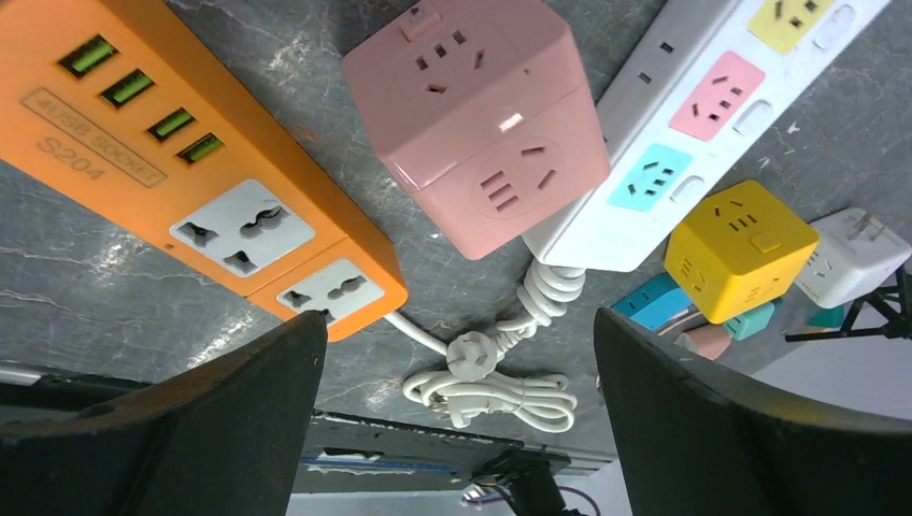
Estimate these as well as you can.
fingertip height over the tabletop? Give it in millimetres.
79 mm
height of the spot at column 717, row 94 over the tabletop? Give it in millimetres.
30 mm
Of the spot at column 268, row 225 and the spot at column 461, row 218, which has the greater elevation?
The spot at column 461, row 218
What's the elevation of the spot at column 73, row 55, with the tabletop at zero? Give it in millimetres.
29 mm
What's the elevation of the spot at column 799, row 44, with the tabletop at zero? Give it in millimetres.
31 mm
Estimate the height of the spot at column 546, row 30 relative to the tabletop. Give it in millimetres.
54 mm
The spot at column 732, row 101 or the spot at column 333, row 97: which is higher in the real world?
The spot at column 732, row 101
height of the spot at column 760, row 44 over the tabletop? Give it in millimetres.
31 mm
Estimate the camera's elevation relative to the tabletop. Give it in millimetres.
157 mm
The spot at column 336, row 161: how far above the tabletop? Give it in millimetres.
0 mm
